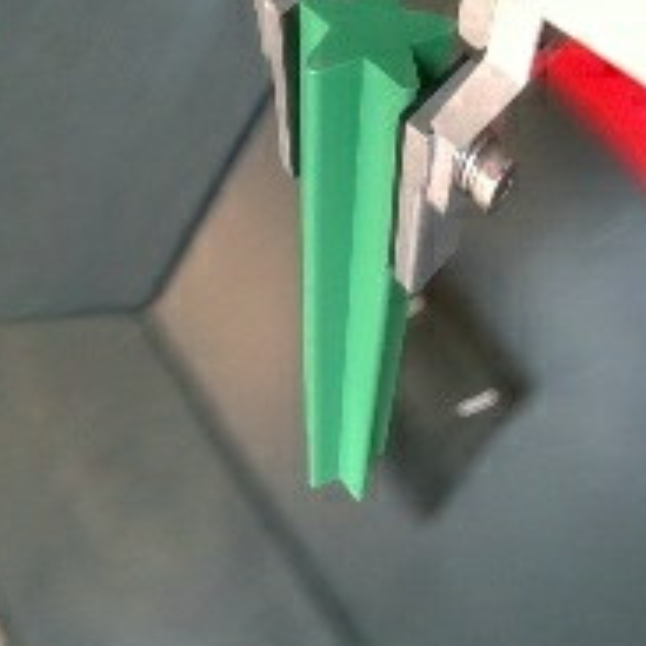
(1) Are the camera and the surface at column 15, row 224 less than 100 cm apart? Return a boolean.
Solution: True
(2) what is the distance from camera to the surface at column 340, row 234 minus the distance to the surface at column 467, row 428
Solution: About -27.1 cm.
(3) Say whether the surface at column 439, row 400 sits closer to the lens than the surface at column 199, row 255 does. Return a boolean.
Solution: True
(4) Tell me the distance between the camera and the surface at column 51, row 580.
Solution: It's about 46.0 cm away.
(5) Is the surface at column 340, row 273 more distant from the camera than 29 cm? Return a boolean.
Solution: False
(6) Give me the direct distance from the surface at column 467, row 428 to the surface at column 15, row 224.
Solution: Best guess: 41.2 cm.
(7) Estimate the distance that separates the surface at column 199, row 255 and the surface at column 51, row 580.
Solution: That's roughly 24.1 cm.
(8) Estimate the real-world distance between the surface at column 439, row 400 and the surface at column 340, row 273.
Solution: About 28.8 cm apart.
